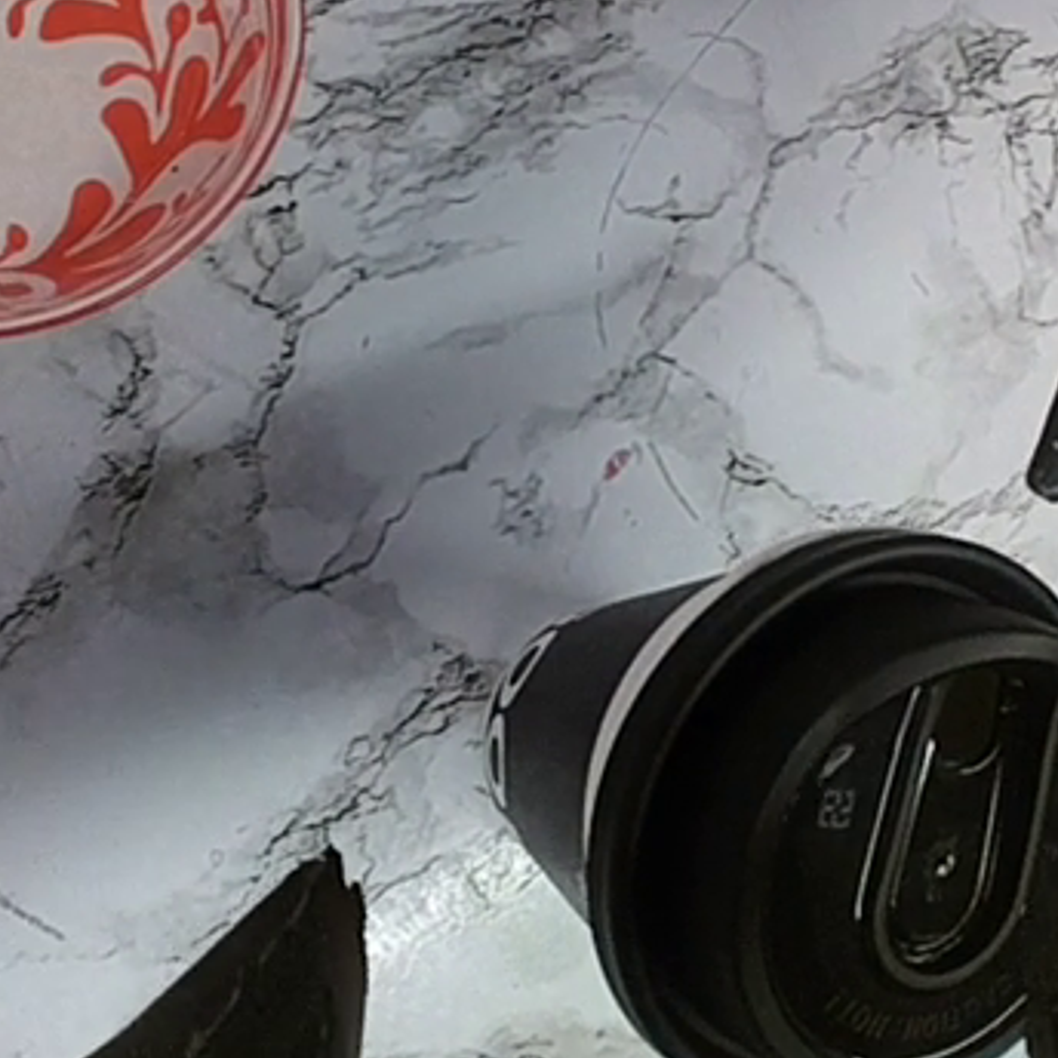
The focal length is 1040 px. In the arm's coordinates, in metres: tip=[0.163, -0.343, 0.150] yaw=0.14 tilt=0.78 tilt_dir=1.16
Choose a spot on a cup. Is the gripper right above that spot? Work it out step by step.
Cup: pixel (791, 773)
Where the gripper would land: (590, 860)
Offset right in the picture ≈ 0.018 m
Offset up in the picture ≈ 0.012 m
Picture right, in the arm's axes = (cos(yaw), sin(yaw)) = (cos(0.14), sin(0.14)) = (0.990, 0.140)
Picture up, in the arm's axes = (-sin(yaw), cos(yaw)) = (-0.140, 0.990)
Move = offset right * picture right + offset up * picture up = 0.018 * (0.990, 0.140) + 0.012 * (-0.140, 0.990) = (0.016, 0.014) m
New position = tip + move = (0.163, -0.343) + (0.016, 0.014) = (0.179, -0.329) m
Length of the move = sqrt(0.016^2 + 0.014^2) = 0.021 m
Lined up (within 0.02 m)? 0.021 >= 0.02, so no
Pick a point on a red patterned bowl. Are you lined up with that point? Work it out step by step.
Red patterned bowl: pixel (10, 72)
Where the gripper would land: (590, 860)
Offset right in the picture ≈ -0.102 m
Offset up in the picture ≈ 0.140 m
Picture right, in the arm's axes = (cos(yaw), sin(yaw)) = (cos(0.14), sin(0.14)) = (0.990, 0.140)
Picture up, in the arm's axes = (-sin(yaw), cos(yaw)) = (-0.140, 0.990)
Move = offset right * picture right + offset up * picture up = -0.102 * (0.990, 0.140) + 0.140 * (-0.140, 0.990) = (-0.121, 0.124) m
New position = tip + move = (0.163, -0.343) + (-0.121, 0.124) = (0.042, -0.219) m
Length of the move = sqrt((-0.121)^2 + 0.124^2) = 0.173 m
Lined up (within 0.02 m)? 0.173 >= 0.02, so no
